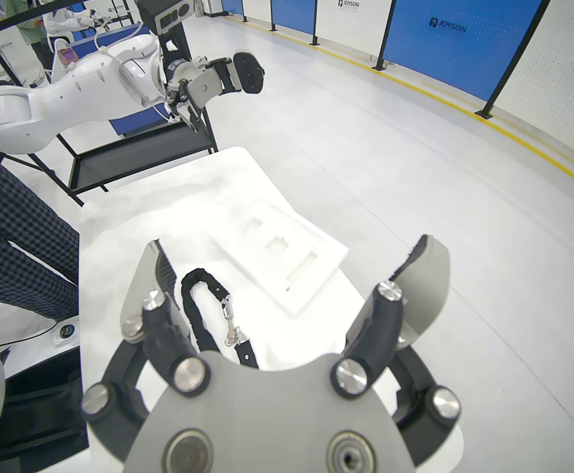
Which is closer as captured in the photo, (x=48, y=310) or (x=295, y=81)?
(x=48, y=310)

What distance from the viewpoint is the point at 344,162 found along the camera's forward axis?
1584 millimetres

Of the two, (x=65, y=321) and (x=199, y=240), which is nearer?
(x=199, y=240)

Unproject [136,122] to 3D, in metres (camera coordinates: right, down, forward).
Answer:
(-1.257, -0.954, 1.825)

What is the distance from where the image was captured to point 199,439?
46 millimetres

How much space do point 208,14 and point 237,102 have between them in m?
3.790

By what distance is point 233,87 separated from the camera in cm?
33.0

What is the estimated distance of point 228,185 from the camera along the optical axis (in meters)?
0.696

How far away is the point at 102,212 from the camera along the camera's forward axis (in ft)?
2.152

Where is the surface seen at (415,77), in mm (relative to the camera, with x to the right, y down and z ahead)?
(1500, -1684, 2199)

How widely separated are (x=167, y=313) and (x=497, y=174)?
2278mm

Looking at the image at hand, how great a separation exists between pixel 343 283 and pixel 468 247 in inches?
47.03

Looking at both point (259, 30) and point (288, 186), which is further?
point (259, 30)

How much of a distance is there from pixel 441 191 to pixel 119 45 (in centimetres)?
177.4

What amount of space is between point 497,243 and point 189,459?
1775mm

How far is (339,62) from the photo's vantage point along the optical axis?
2.663m

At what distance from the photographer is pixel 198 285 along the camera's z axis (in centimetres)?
51.3

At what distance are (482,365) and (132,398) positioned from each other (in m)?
1.373

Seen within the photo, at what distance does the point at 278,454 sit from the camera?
44 millimetres

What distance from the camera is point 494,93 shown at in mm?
1681

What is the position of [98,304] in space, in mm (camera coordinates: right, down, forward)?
(-428, 176, 492)

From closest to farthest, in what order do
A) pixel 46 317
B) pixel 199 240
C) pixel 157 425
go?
pixel 157 425 → pixel 199 240 → pixel 46 317

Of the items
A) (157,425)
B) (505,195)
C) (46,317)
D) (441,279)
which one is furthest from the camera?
(505,195)
